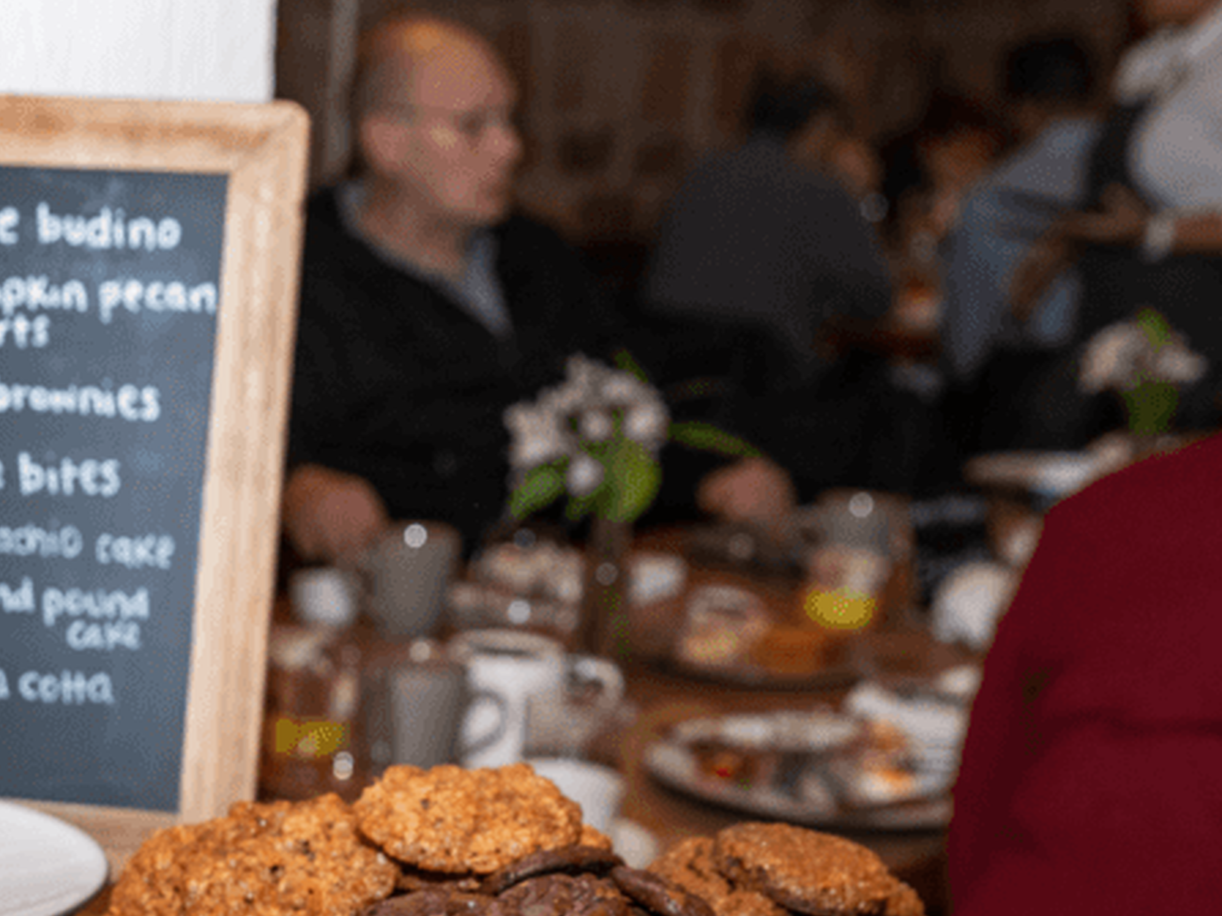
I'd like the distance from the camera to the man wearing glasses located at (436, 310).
3.30 m
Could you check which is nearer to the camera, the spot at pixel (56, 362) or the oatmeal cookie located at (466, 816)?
the oatmeal cookie located at (466, 816)
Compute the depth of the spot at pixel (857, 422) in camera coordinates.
3.29 m
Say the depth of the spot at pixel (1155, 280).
3.73 m
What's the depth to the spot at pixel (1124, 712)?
1.26 m
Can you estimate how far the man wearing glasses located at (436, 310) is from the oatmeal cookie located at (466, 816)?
2.41 m
